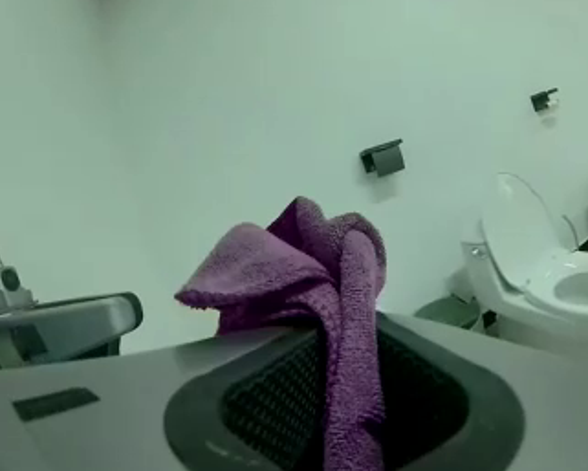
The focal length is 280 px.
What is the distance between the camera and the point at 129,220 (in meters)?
1.231

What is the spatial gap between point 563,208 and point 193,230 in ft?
6.765

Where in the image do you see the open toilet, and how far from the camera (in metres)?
(574,290), 0.724 metres

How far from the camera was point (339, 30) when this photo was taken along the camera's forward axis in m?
1.087

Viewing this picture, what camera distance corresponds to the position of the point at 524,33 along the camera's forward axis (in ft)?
3.384

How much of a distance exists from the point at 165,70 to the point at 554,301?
5.959 feet

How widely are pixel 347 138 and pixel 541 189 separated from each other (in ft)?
3.915

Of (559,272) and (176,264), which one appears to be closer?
(559,272)

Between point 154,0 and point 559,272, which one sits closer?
point 559,272

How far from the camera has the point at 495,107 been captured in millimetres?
1120

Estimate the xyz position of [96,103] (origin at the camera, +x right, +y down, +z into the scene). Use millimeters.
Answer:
(-953, -555, 1103)

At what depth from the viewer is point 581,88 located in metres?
1.069

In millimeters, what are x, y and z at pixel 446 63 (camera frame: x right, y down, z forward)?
(766, -871, 1093)

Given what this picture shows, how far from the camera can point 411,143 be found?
116.5 cm

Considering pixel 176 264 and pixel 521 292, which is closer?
pixel 521 292

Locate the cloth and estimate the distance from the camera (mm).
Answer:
[306, 264], 108 mm

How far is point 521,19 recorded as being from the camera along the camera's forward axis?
39.97 inches

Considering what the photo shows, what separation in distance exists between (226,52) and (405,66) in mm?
882

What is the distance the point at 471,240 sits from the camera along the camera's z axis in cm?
95.8
